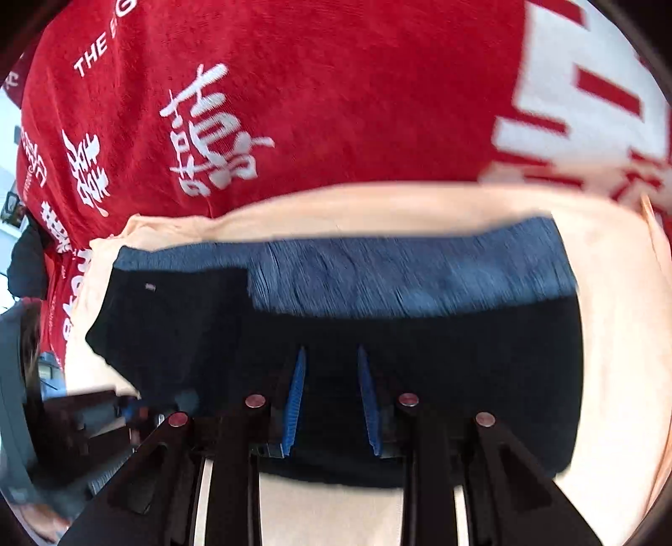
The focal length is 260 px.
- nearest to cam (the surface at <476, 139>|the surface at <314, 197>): surface at <476, 139>
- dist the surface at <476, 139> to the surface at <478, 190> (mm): 43
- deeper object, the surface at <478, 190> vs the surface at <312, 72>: surface at <478, 190>
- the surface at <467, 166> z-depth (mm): 184
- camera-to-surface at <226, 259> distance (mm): 243
